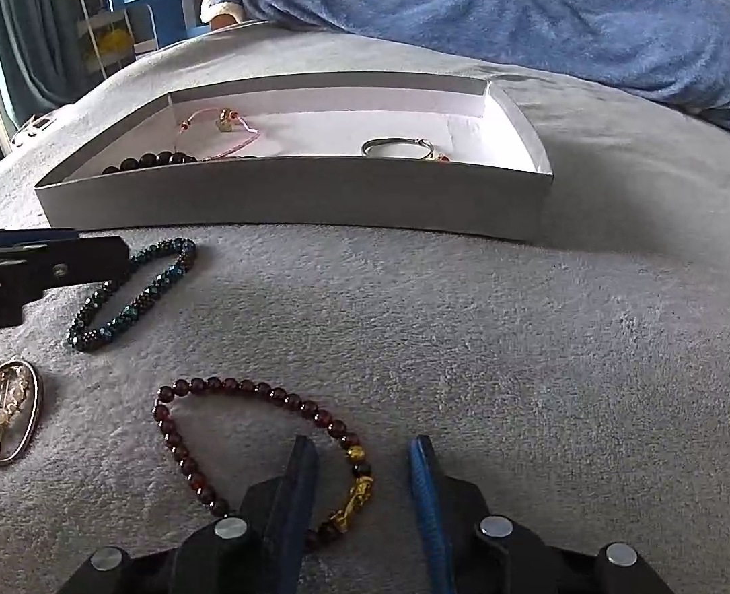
Prompt: Check which of point 423,491 and point 272,237 is farther from the camera. Tell me briefly.
Response: Between point 423,491 and point 272,237, the object deeper in the scene is point 272,237.

Prompt: Can you tell if point 619,404 is closer to the camera than point 311,179? (yes/no)
Response: yes

Prompt: Based on this photo, what's the distance between point 455,255 and point 619,404, in cm? Tell me briefly.
Response: The 3D distance between point 455,255 and point 619,404 comes to 9.4 centimetres.

Prompt: Tell me whether point 455,255 is closer to the camera than point 621,415. (yes/no)
Response: no

